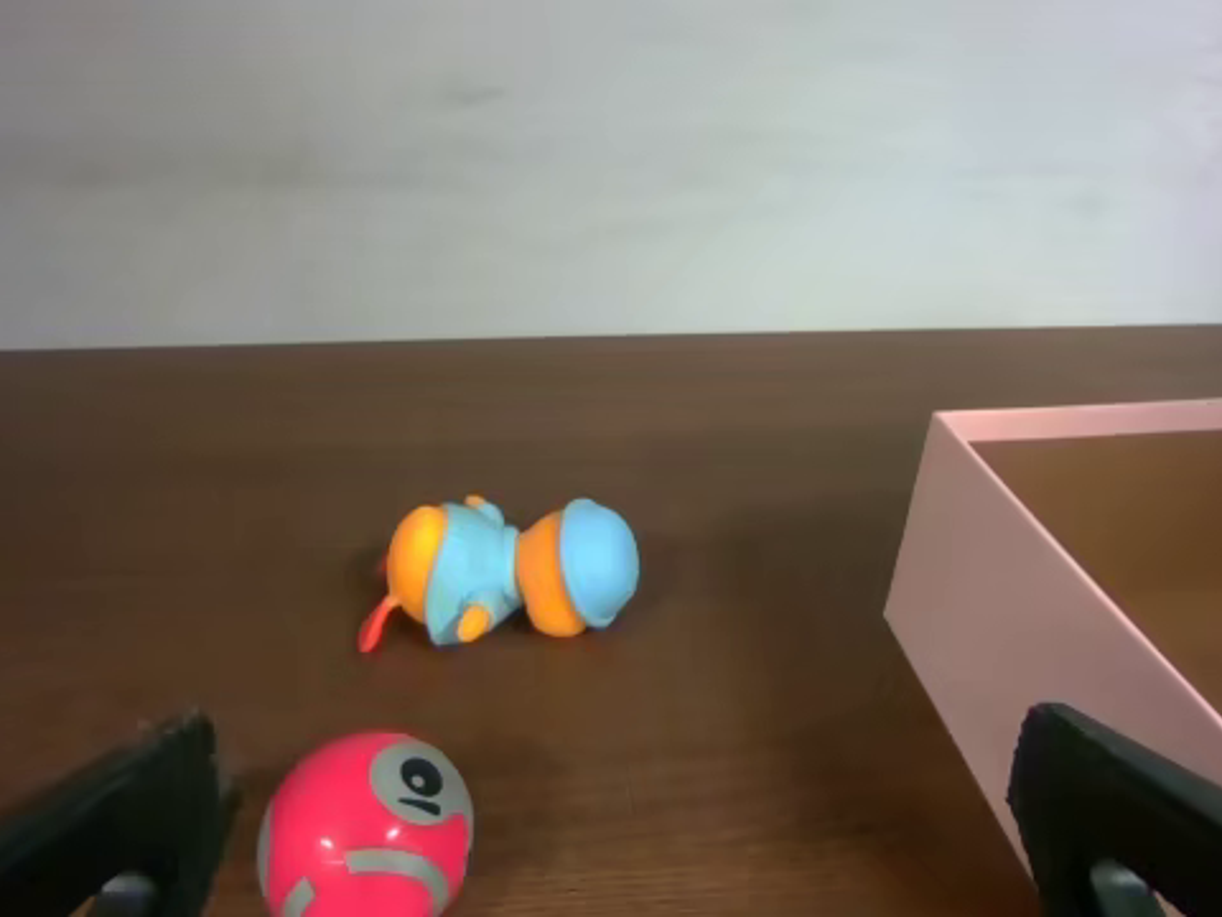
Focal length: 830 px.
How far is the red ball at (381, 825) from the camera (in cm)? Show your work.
Real size ≈ 5.5 cm
Edge pixels: (263, 825), (472, 825)
Apparent size = 472 − 263 = 209 px
Depth = focal length × real size ÷ apparent size = 830 × 5.5 ÷ 209 = 21.8 cm
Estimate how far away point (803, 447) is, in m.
0.492
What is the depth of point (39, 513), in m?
0.420
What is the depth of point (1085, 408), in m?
0.321
